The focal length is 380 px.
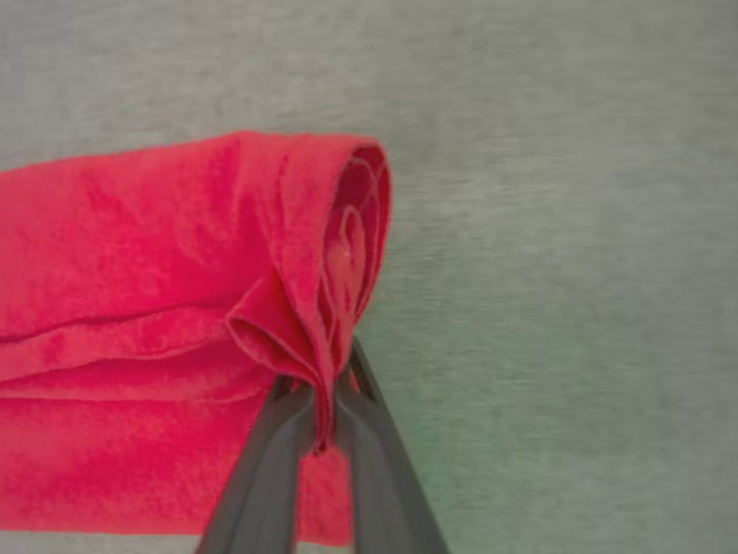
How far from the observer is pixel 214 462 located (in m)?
0.12

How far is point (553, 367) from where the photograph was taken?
0.444 feet

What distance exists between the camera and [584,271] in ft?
0.45

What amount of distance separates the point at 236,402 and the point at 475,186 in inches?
4.24

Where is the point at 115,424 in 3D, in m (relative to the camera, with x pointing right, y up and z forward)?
(-0.091, -0.053, 0.126)

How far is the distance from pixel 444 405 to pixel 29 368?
14.6 centimetres

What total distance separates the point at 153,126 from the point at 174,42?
3.4cm

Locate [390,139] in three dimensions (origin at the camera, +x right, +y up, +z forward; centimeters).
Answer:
(0.7, 4.8, 13.5)

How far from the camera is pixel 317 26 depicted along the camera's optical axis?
138 mm

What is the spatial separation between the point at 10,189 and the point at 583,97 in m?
0.21

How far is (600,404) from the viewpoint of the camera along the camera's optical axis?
0.14 m

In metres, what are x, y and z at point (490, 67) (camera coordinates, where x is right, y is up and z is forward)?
(0.042, 0.073, 0.139)

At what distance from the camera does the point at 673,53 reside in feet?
0.48

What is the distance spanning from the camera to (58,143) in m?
0.13

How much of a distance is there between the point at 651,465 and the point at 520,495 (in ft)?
0.14

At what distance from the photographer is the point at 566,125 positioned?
5.47 inches

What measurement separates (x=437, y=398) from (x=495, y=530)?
49 mm

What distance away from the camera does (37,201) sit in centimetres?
12.1
